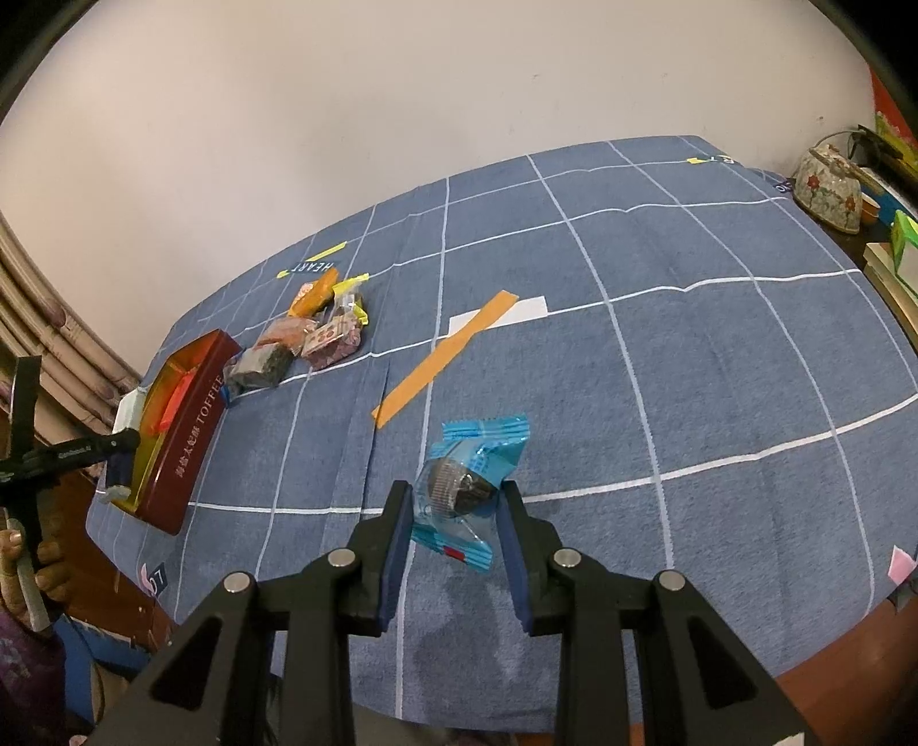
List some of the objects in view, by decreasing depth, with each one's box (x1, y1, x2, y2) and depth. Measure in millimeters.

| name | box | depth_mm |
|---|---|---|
| orange snack packet | [287, 267, 339, 318] | 336 |
| yellow clear snack packet | [332, 274, 369, 326] | 304 |
| pink snack packet | [301, 310, 362, 370] | 274 |
| orange tape strip | [371, 290, 518, 429] | 248 |
| white paper strip | [448, 296, 548, 336] | 244 |

